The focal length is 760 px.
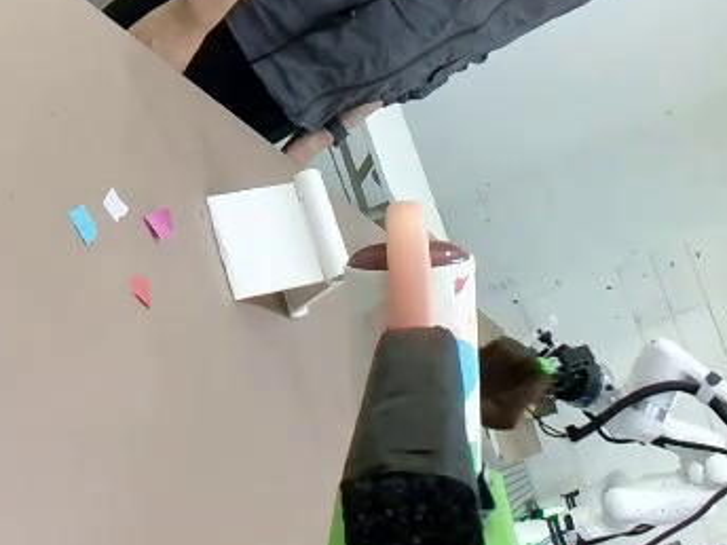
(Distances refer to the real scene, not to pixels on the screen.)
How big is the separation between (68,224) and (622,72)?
378.8 cm

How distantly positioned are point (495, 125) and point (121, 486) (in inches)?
153.88

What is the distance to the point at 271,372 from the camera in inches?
26.77

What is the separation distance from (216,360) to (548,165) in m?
4.168

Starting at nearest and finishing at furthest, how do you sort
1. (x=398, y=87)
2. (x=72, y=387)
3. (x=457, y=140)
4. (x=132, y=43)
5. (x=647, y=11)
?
(x=72, y=387) → (x=132, y=43) → (x=398, y=87) → (x=647, y=11) → (x=457, y=140)

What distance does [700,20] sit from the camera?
11.120 feet

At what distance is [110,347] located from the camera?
0.463 metres

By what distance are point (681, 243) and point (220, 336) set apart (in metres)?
3.977

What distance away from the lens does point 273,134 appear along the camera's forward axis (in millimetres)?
1124

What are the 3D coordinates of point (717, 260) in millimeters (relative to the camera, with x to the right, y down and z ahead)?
(1986, -89, 3981)

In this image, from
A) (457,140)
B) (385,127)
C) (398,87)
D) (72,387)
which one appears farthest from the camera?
(457,140)

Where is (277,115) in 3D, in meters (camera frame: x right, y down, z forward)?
(-0.123, -0.229, 1.085)

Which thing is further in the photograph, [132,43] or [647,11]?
[647,11]

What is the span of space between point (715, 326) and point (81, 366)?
4.087 meters

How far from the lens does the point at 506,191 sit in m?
4.565

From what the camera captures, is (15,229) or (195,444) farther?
(195,444)

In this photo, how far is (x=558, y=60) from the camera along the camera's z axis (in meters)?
3.654

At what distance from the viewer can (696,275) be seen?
4.018 metres

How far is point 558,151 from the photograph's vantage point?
4399 mm

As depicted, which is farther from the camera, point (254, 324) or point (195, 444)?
point (254, 324)

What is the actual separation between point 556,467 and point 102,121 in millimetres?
3494

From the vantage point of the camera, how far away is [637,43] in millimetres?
3561

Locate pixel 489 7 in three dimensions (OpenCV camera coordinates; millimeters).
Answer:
(167, -357, 974)
